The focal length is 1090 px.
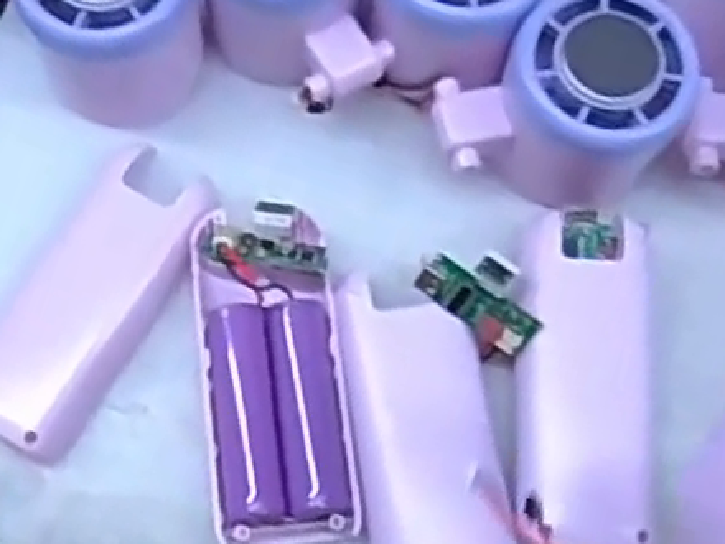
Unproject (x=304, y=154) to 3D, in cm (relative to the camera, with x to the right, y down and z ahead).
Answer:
(-2.0, -4.1, 38.0)

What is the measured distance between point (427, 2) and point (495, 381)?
0.12 meters

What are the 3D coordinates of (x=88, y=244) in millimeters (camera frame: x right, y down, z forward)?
(-89, -9, 351)

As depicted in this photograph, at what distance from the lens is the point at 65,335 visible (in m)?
0.34

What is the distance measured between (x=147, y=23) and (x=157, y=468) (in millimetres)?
138

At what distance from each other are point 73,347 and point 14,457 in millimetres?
39

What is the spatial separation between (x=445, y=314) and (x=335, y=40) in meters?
0.10

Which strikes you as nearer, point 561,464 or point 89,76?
point 561,464

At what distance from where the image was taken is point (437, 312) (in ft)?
1.11

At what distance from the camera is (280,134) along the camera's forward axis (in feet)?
1.25

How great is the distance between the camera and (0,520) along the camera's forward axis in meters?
0.33

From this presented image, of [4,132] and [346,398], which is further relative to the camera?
[4,132]

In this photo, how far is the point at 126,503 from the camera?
0.34 metres

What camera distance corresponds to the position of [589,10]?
33.4 centimetres

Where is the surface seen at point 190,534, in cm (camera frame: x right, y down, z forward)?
(-5.4, 8.2, 33.4)

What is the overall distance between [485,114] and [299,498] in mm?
133

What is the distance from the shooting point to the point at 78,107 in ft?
1.21

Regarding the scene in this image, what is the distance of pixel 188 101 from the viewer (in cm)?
37.5

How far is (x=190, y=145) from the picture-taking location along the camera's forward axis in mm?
370

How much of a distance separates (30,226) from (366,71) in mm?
121
